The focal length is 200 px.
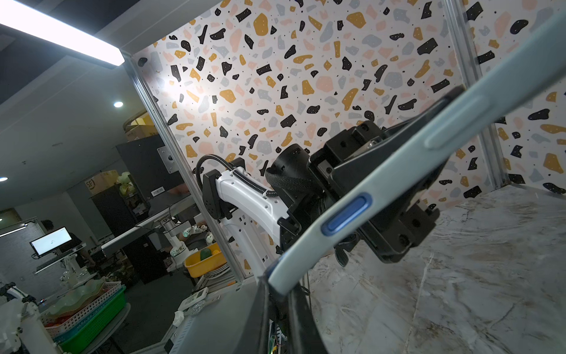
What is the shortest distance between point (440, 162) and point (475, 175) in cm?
91.0

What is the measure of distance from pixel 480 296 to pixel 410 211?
1.445ft

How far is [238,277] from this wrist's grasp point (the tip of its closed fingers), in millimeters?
832

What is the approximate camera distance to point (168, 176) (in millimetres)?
873

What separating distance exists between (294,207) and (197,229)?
112.3cm

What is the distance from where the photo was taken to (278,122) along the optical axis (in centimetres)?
74.6

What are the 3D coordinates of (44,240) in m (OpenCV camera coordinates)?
(-2.655, 0.692, 2.241)

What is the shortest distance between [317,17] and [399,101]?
39.2 cm

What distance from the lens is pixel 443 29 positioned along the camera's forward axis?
0.633 m

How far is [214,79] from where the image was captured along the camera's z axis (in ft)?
2.421

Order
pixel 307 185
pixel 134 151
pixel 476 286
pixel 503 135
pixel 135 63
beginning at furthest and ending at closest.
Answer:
pixel 134 151 → pixel 135 63 → pixel 503 135 → pixel 476 286 → pixel 307 185

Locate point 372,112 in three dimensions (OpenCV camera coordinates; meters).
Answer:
(0.333, -0.208, 0.708)

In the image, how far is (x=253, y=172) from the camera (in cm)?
78.2

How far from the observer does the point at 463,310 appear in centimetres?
39.1

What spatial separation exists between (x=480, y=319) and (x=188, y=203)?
3.133 ft

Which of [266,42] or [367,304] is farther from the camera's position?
[266,42]

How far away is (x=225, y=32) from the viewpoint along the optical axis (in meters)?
0.713

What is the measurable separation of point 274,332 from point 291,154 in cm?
44.8

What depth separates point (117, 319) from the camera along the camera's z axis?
3.566 ft

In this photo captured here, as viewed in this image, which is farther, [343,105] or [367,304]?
[343,105]

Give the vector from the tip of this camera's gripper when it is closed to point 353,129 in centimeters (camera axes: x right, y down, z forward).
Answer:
(6.9, -8.9, 8.7)

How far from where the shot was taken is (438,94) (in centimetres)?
67.1

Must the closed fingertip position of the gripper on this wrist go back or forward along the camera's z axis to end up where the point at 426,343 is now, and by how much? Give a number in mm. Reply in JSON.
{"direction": "forward", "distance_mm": 276}

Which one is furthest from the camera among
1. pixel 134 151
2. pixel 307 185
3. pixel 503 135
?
pixel 134 151

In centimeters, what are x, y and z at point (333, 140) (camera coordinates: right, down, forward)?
(4.9, -2.9, 17.7)

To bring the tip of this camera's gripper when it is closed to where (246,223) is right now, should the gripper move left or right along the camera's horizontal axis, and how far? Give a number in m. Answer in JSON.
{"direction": "left", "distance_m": 0.075}
